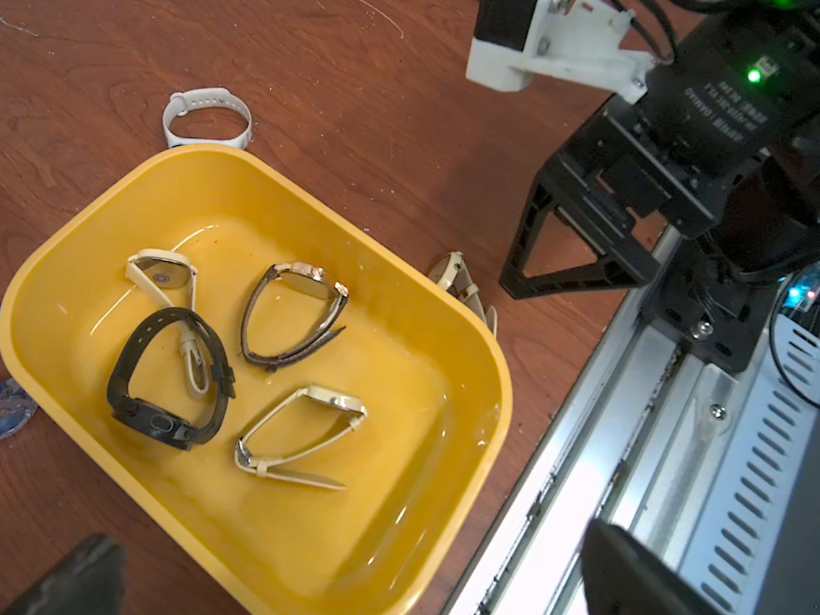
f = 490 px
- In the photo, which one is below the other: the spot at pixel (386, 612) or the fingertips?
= the spot at pixel (386, 612)
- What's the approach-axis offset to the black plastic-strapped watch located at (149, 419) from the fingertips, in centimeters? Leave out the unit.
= 13.0
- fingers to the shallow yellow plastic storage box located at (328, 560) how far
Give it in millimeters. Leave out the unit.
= 186
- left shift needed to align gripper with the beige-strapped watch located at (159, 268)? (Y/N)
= Y
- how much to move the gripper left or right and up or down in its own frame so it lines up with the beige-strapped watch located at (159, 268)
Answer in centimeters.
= 12.9 left; 5.5 down
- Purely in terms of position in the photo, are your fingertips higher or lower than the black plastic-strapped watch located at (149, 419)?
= lower
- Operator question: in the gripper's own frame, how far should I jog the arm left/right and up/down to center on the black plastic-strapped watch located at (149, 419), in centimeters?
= 11.0 left; 9.4 down
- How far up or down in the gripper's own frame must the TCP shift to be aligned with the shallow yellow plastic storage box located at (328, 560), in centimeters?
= 15.7 down
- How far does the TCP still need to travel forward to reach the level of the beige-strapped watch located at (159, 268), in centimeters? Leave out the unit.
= 21.5
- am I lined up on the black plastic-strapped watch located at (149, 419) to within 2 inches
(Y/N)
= N
